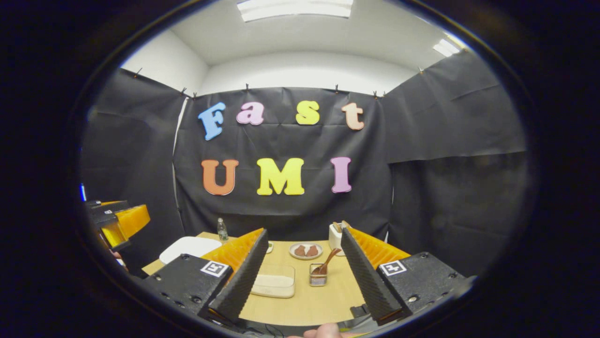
Q: Tell which is farther away: point (362, 208) or point (298, 84).
(A) point (362, 208)
(B) point (298, 84)
A: B
Q: Point (184, 174) — depth?
(A) 36 inches
(B) 91 inches
(C) 145 inches
(D) 58 inches
A: A
Q: Can you estimate how far point (341, 214) is from point (184, 174)?
(A) 51 inches
(B) 27 inches
(C) 14 inches
A: A
Q: distance point (295, 231) and point (385, 134)
(A) 156 inches
(B) 49 inches
(C) 27 inches
(D) 87 inches
A: B
Q: Looking at this photo, what's the depth of point (264, 179)?
(A) 10 inches
(B) 21 inches
(C) 44 inches
A: C
Q: Point (264, 179) to point (298, 84), how far?
(A) 80 inches
(B) 46 inches
(C) 26 inches
(D) 15 inches
A: B
Q: the depth at point (295, 231)?
(A) 43 inches
(B) 71 inches
(C) 117 inches
(D) 194 inches
A: A
